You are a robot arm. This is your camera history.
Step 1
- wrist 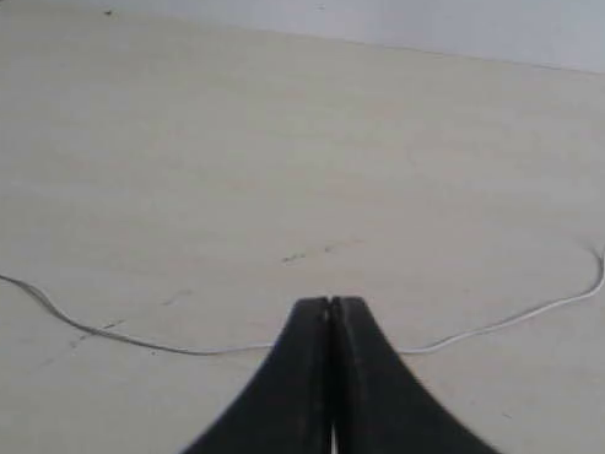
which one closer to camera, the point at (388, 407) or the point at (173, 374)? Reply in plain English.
It looks like the point at (388, 407) is nearer.
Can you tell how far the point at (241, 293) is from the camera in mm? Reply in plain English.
I'd say 357 millimeters.
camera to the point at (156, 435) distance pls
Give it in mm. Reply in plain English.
It's about 288 millimeters away.
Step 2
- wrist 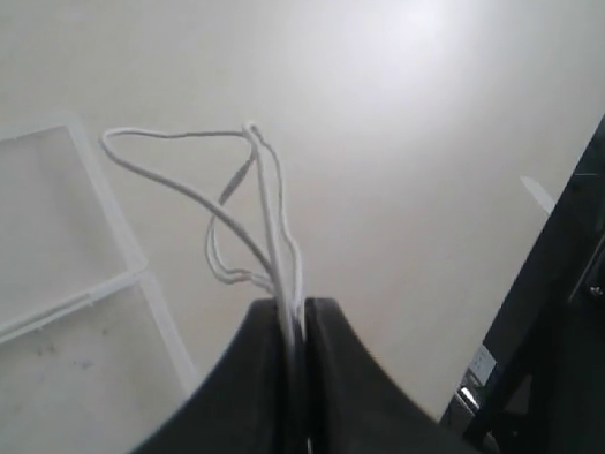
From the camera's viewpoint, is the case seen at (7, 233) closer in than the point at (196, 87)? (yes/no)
Yes.
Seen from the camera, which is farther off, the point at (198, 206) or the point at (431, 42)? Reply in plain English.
Looks like the point at (431, 42).
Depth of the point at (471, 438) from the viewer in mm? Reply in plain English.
I'd say 531 millimeters.
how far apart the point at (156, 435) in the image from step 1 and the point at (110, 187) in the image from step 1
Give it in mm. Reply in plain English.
I get 191 millimeters.
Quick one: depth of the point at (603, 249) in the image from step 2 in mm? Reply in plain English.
About 501 millimeters.
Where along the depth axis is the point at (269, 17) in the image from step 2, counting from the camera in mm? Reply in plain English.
The point at (269, 17) in the image from step 2 sits about 408 millimeters away.
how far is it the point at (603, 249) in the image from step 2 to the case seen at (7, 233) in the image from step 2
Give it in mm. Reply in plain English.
Close to 461 millimeters.
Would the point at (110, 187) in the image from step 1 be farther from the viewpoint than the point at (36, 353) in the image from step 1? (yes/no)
Yes.
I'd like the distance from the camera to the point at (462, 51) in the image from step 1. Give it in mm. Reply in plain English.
Close to 643 millimeters.
